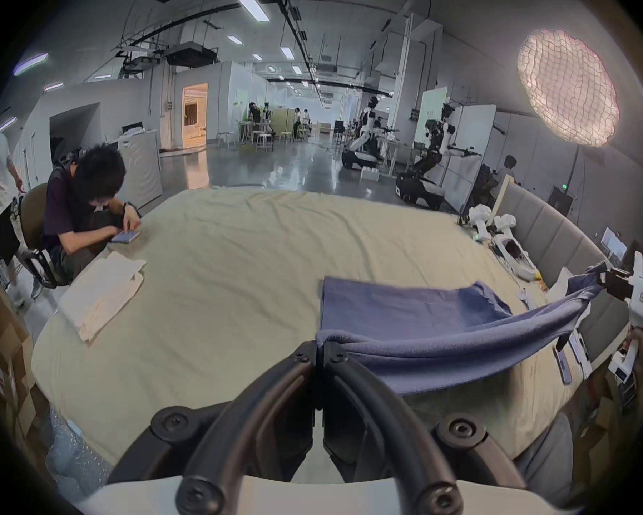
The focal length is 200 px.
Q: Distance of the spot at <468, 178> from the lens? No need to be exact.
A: 228 centimeters
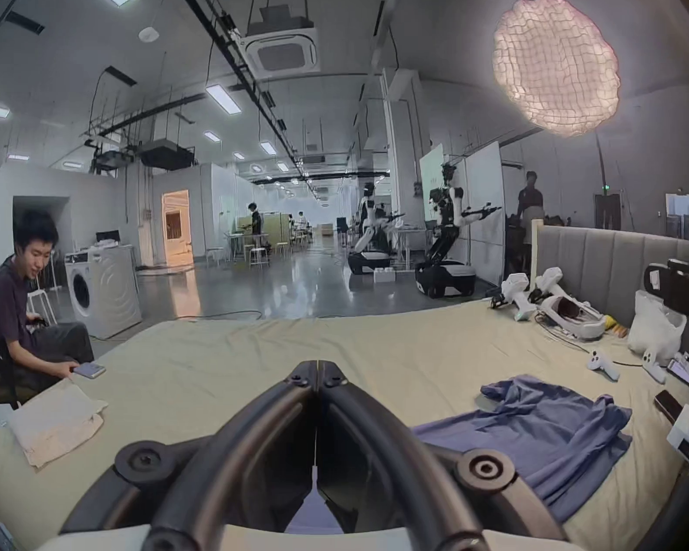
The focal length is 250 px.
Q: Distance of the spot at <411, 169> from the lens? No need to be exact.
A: 560 centimeters
